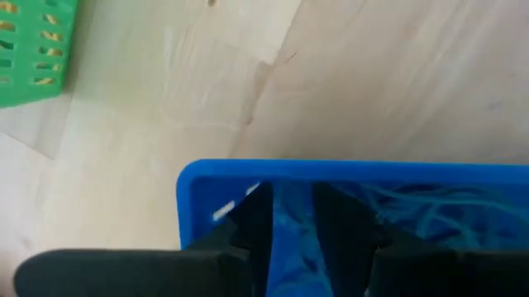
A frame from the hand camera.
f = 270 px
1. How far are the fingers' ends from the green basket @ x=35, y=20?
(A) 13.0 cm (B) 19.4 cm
(A)
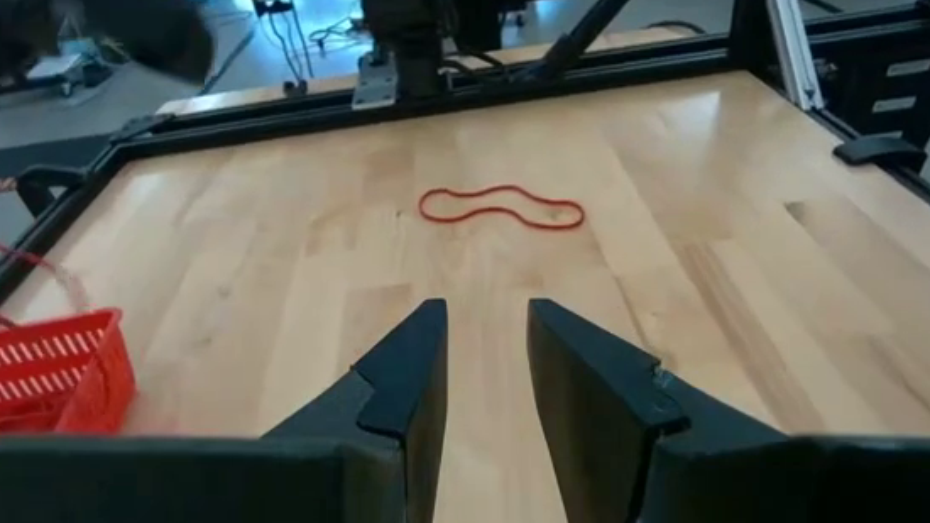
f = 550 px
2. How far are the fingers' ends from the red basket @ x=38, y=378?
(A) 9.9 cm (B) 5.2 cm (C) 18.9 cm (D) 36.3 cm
(D)
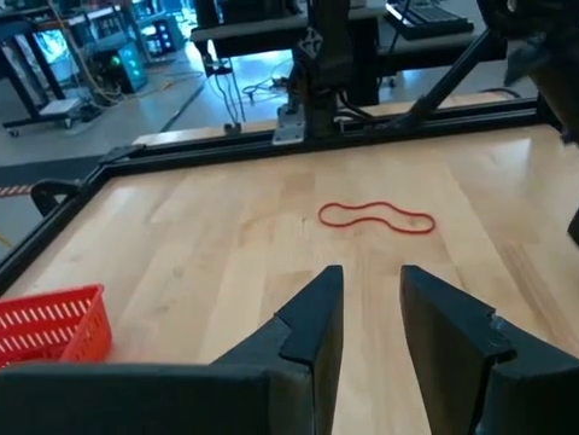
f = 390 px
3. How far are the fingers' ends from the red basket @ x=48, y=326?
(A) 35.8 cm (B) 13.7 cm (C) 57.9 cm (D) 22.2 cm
(A)
